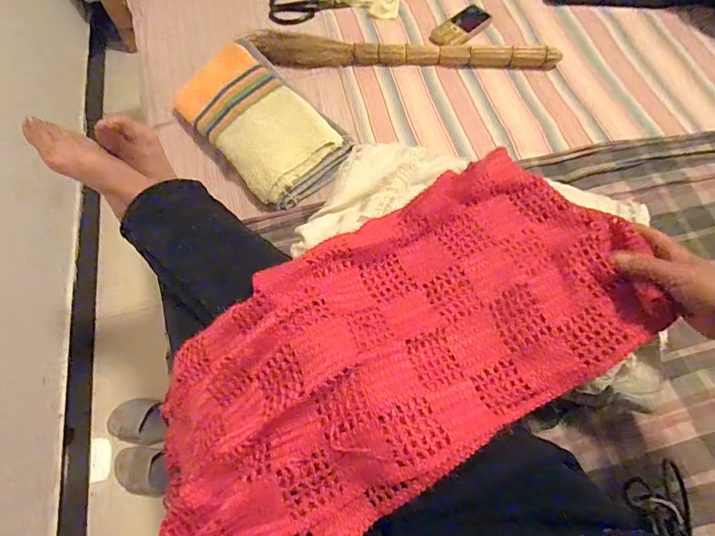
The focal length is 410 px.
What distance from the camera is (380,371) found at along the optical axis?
1.346 ft

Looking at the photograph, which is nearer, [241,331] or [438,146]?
[241,331]

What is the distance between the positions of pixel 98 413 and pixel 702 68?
1.481 meters

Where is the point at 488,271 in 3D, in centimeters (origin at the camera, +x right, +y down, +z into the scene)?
(15.5, 0.4, 49.0)

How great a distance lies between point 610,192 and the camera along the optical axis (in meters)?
0.639

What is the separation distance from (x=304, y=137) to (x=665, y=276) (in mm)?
534

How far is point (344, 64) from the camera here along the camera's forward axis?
2.610ft

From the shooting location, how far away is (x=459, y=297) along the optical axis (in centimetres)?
48.2

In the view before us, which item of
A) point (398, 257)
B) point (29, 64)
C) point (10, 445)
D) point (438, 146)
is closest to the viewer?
point (398, 257)

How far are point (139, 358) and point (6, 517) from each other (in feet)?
1.283

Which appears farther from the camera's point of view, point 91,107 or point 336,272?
point 91,107

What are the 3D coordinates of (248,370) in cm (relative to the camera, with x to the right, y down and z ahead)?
(-11.6, 10.9, 44.0)

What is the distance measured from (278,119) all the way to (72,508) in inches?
36.72

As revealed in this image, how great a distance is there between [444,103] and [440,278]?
0.400m

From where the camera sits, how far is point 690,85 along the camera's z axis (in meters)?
0.745

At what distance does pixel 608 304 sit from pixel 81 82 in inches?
70.93

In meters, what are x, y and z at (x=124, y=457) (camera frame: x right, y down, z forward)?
(-0.550, 0.448, 0.976)

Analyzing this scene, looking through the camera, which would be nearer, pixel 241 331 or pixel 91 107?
pixel 241 331

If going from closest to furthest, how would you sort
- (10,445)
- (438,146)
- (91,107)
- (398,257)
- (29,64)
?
(398,257) → (438,146) → (10,445) → (29,64) → (91,107)

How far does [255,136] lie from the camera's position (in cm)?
69.9

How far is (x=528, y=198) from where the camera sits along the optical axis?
1.739 feet

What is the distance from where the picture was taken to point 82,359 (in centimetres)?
106.2

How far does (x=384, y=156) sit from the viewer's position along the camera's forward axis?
0.608 meters
